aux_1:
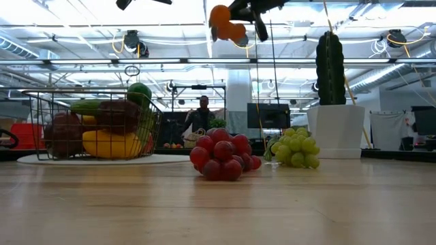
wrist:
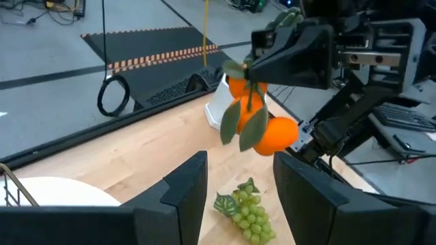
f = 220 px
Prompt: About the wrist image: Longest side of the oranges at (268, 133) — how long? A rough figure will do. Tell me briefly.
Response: It measures roughly 4 cm.

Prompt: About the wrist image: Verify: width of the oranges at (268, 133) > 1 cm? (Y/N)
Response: Y

